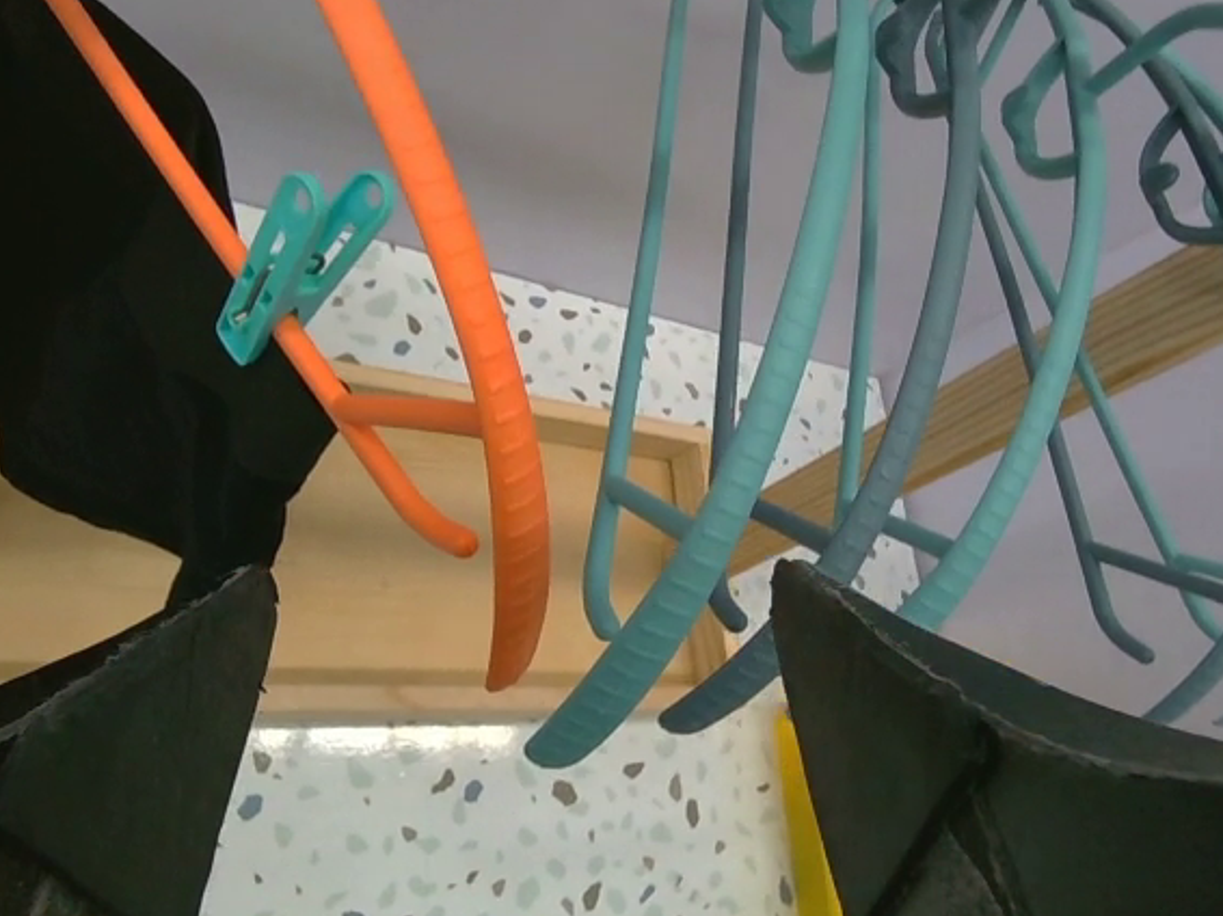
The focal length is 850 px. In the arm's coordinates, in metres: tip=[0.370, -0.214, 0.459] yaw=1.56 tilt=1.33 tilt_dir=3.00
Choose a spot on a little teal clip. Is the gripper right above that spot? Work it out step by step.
Little teal clip: at (299, 260)
Where the gripper would land: (485, 603)
Error right in the image ≈ -0.044 m
Error up in the image ≈ 0.072 m
Image right, in the arm's axes = (cos(yaw), sin(yaw)) = (cos(1.56), sin(1.56)) = (0.011, 1.000)
Image up, in the arm's axes = (-sin(yaw), cos(yaw)) = (-1.000, 0.011)
Move = error right · image right + error up · image up = -0.044 · (0.011, 1.000) + 0.072 · (-1.000, 0.011) = (-0.072, -0.043) m
Goal = tip + move = (0.370, -0.214) + (-0.072, -0.043) = (0.298, -0.257) m
Length of the move = √((-0.072)² + (-0.043)²) = 0.084 m
Lined up (within 0.02 m)? 0.084 ≥ 0.02, so no
